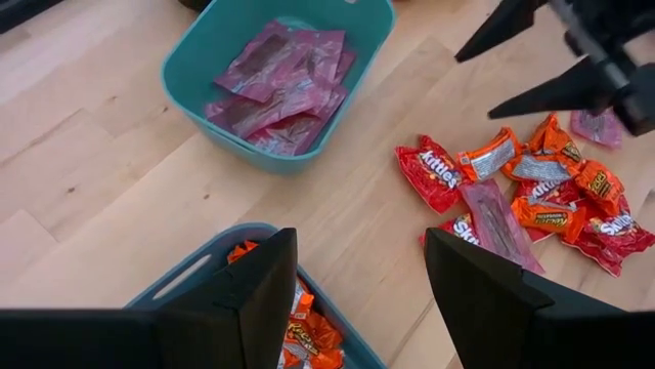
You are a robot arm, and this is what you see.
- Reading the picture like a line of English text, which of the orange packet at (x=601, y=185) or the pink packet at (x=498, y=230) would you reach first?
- the pink packet
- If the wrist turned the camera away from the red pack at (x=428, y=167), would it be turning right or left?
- left
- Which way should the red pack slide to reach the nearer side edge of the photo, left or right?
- right
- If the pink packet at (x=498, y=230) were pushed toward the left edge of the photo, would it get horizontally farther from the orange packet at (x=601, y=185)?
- yes
